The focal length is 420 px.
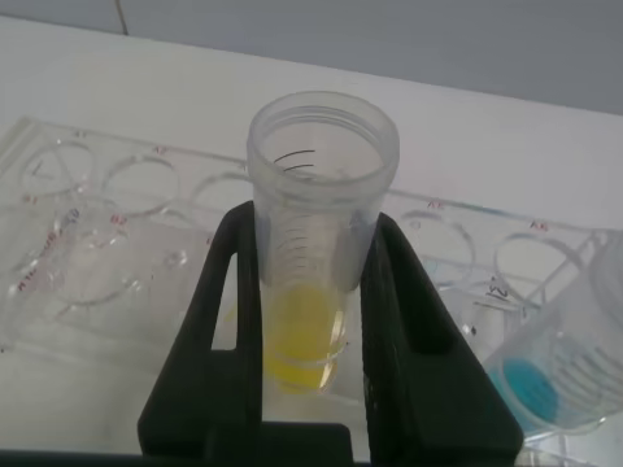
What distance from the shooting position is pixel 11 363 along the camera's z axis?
18.1 centimetres

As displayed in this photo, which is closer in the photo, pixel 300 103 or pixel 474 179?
pixel 300 103

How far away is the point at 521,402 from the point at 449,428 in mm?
79

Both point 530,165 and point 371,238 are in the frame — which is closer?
point 371,238

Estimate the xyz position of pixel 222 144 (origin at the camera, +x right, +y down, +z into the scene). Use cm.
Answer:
(-6.0, -5.9, 27.7)

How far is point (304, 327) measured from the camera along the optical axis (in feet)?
0.424

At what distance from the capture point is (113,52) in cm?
32.3

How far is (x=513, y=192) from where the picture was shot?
27.3cm

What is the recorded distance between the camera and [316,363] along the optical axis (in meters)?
0.144

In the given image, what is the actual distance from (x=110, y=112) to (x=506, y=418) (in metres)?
0.296

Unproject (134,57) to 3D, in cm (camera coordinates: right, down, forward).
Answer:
(-14.0, -13.9, 32.1)

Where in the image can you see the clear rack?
(53, 234)

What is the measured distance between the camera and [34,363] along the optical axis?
0.182 meters

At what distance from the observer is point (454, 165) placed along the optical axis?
28.2 cm

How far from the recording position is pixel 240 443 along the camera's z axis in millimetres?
64

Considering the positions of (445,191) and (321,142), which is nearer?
(321,142)

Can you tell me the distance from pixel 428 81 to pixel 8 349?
1.039ft

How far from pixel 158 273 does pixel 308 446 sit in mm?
162
